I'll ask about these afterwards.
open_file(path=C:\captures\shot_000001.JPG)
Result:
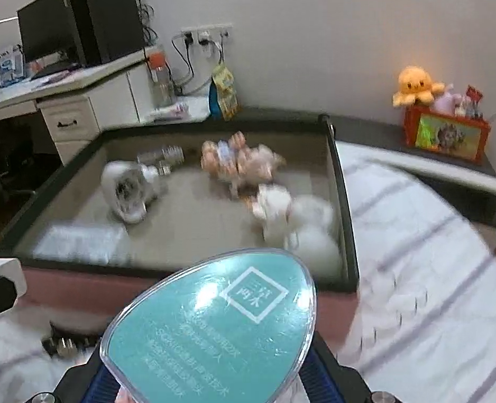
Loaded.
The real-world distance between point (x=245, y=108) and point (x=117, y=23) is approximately 27 inches.
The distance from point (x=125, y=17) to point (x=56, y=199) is 48 inches.
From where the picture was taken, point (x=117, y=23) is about 45 inches away.
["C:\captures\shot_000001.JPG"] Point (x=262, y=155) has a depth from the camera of 13 inches.
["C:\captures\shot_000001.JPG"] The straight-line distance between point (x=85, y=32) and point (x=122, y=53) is 8 inches.
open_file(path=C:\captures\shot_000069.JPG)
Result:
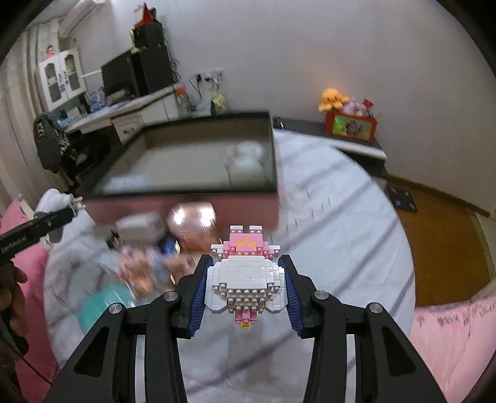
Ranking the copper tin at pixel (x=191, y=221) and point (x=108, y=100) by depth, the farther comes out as point (x=108, y=100).
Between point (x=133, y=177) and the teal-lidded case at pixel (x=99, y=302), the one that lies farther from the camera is point (x=133, y=177).
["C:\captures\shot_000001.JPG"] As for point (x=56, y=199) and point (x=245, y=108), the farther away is point (x=245, y=108).
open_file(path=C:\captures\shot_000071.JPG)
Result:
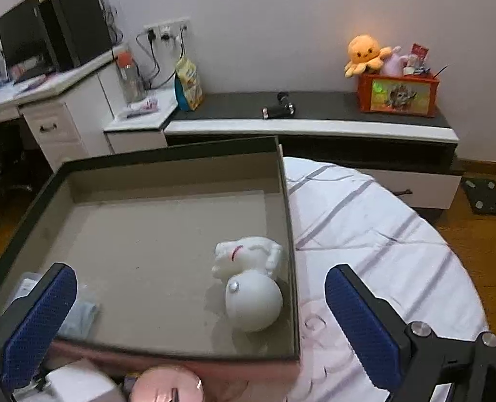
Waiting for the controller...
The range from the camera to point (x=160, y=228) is 12 inches.
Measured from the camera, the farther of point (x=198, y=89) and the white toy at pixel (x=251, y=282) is point (x=198, y=89).
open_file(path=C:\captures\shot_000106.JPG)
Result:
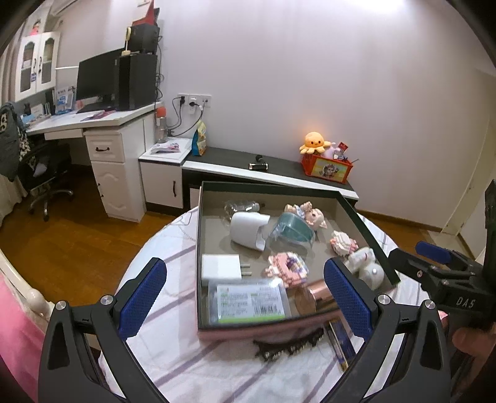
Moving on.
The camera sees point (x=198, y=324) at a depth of 6 inches.
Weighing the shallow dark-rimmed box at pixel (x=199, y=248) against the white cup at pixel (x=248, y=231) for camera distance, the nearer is the shallow dark-rimmed box.
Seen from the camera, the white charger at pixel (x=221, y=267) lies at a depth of 9 inches.
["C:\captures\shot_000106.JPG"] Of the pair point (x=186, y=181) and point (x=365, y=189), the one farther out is point (x=365, y=189).
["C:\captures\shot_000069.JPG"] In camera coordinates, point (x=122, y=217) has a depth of 9 inches.
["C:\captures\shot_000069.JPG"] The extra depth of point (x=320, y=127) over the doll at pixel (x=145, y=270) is 38 inches.
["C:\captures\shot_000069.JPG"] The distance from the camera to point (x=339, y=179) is 10 inches.
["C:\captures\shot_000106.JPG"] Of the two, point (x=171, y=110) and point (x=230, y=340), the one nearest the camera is point (x=230, y=340).
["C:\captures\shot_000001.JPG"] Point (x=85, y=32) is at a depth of 42 inches.
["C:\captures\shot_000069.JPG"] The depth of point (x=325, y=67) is 34 inches.
